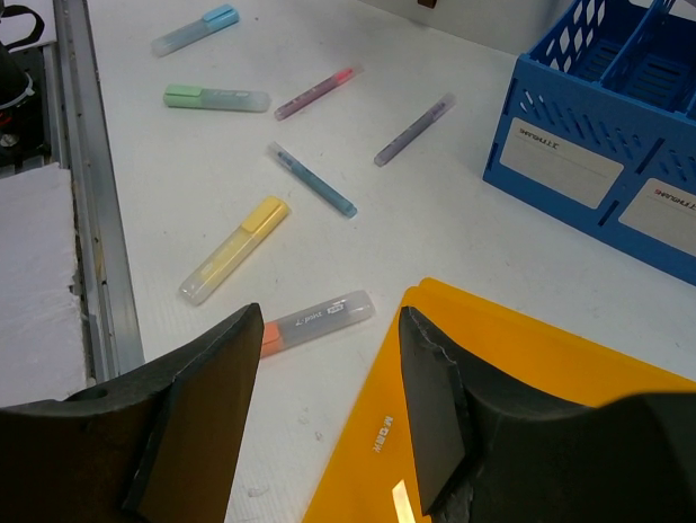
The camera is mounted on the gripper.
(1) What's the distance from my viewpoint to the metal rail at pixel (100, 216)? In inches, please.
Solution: 17.1 in
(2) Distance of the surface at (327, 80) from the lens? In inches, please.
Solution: 19.3 in
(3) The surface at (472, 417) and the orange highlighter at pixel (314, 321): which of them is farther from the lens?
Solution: the orange highlighter at pixel (314, 321)
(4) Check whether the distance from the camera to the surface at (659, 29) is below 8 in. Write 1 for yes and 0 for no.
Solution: 0
